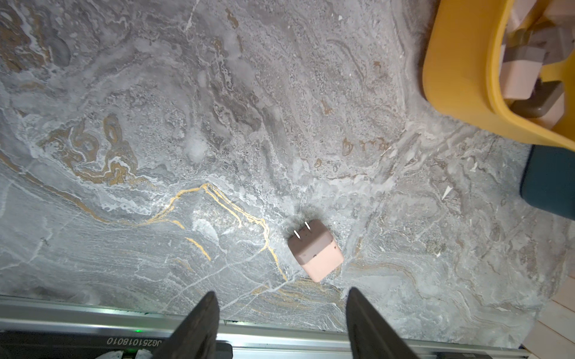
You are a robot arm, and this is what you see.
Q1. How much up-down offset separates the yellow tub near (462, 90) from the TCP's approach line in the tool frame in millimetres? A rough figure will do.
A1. up 78

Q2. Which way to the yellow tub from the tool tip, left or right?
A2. right

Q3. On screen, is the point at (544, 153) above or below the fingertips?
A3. above

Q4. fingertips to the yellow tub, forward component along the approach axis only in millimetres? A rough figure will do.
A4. 108

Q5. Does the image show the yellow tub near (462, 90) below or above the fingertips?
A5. above

